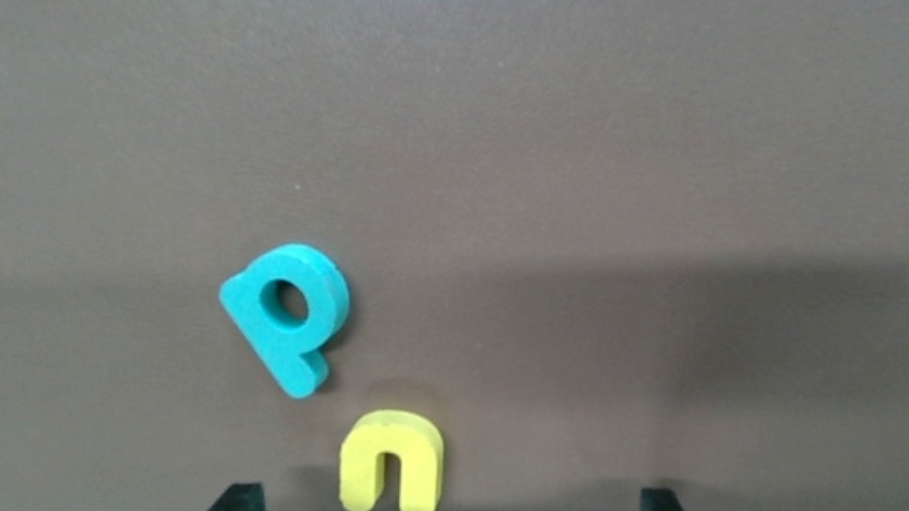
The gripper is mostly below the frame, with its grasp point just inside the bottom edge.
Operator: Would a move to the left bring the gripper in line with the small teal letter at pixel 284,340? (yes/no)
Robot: Yes
